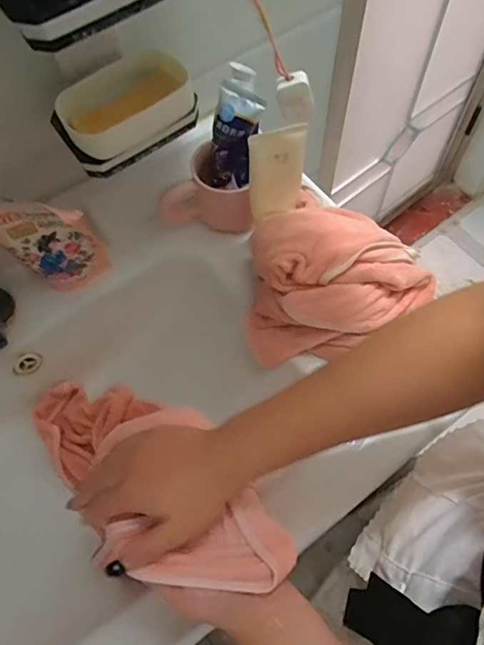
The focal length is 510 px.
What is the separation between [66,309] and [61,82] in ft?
0.817

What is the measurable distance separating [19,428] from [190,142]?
389mm

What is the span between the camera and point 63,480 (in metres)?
0.592

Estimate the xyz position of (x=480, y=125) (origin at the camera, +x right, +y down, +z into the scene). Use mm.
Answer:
(623, -515, 1321)

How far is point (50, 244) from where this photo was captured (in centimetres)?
52.3

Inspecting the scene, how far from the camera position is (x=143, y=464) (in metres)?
0.375

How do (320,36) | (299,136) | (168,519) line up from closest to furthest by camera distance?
(168,519), (299,136), (320,36)

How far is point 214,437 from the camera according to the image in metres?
0.364

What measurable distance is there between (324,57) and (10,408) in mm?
624

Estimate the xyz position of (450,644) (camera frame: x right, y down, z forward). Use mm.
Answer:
(115, 178, 280)

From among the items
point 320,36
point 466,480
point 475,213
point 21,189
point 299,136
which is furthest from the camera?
point 475,213

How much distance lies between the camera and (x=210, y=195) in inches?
22.14

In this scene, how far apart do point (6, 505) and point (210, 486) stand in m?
0.317

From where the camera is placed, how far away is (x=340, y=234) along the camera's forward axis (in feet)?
1.638

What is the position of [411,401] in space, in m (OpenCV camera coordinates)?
(0.110, 0.051, 0.330)

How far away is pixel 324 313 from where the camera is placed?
49.6 cm

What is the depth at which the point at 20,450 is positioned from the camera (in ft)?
1.922

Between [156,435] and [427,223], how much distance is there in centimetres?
127.0

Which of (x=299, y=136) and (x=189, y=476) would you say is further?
(x=299, y=136)

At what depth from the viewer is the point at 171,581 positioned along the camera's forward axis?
1.160 feet

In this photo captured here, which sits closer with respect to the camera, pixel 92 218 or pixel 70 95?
pixel 70 95

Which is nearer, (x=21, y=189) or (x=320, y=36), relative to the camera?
(x=21, y=189)

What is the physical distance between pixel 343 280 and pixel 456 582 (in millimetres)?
272
